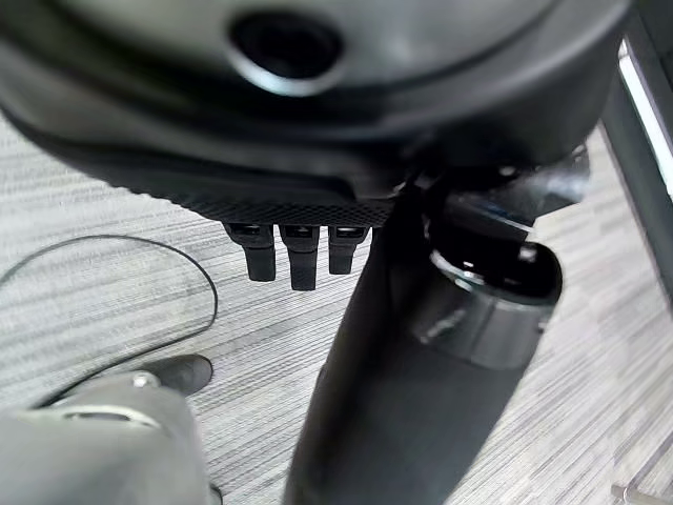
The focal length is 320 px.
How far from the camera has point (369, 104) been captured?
0.158ft

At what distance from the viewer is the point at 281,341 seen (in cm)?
59.1

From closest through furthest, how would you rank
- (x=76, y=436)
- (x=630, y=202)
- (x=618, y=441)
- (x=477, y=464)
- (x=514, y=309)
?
(x=514, y=309) < (x=76, y=436) < (x=477, y=464) < (x=618, y=441) < (x=630, y=202)

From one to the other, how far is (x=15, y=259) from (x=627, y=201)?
5.147 feet

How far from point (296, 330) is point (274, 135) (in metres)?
0.578

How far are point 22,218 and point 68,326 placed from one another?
0.589ft

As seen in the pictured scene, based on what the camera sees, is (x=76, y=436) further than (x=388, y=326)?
Yes

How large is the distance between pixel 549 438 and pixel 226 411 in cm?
78.3

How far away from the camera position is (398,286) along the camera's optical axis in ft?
0.201

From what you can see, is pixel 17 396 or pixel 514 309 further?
pixel 17 396

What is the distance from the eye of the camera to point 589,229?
0.975 metres

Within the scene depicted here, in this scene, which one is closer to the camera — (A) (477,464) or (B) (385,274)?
(B) (385,274)

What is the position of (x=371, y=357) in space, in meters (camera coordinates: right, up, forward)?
(0.004, -0.019, 0.065)

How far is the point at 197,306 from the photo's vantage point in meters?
0.551

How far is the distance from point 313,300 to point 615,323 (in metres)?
0.959

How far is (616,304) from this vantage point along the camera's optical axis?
99.0 cm

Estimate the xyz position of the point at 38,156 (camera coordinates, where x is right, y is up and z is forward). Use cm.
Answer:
(-49.4, 17.0, 49.6)

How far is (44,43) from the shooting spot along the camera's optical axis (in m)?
0.041

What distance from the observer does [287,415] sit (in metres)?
0.582

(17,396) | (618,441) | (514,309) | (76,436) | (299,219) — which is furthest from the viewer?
(618,441)

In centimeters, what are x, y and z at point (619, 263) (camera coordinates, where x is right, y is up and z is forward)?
(85.9, 0.1, 101.9)

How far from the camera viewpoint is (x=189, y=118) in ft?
0.164

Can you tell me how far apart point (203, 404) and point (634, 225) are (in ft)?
4.496
